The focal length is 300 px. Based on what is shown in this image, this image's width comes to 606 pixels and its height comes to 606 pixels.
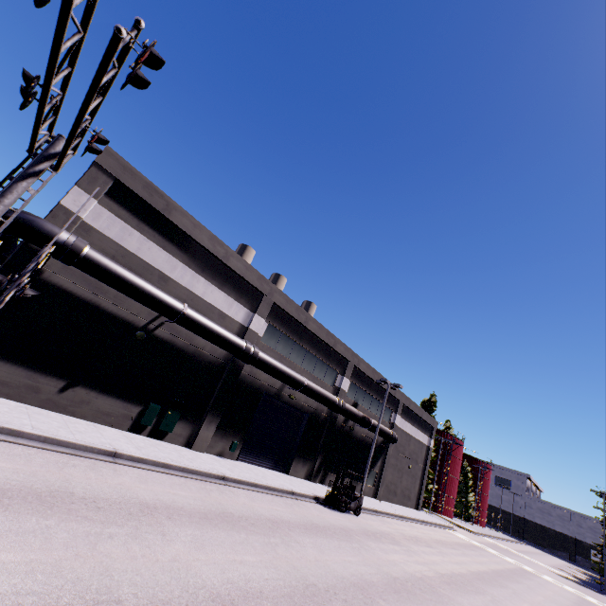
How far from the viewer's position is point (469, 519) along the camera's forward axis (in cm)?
6116

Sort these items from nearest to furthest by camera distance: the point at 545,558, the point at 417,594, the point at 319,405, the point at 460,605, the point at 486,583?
the point at 417,594
the point at 460,605
the point at 486,583
the point at 319,405
the point at 545,558

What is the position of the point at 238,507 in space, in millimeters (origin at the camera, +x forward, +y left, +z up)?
(10961, 2346, -7416)

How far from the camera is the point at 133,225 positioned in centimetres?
1473

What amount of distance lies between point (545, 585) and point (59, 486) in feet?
106

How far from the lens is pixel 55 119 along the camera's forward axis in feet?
31.8

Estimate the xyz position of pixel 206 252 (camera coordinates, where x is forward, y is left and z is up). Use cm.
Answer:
(1745, 554, 292)

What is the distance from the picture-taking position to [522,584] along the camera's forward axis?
18.7 m

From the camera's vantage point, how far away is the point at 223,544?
765cm

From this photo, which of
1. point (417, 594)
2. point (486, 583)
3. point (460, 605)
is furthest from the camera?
point (486, 583)

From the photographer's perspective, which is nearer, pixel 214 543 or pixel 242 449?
pixel 214 543

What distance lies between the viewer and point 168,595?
504 cm

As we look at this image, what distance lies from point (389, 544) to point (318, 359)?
40.8ft

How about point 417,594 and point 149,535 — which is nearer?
point 149,535

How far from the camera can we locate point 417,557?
577 inches

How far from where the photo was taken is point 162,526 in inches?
286

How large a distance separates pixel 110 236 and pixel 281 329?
11.6 m

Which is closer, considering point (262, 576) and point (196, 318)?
point (262, 576)

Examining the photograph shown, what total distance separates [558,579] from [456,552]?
19.0 meters

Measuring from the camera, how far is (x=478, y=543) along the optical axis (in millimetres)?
30828

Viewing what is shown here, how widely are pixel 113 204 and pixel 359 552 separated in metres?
18.1

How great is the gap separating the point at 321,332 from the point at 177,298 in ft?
38.3

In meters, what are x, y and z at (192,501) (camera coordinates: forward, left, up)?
(9.76, 3.55, -6.39)
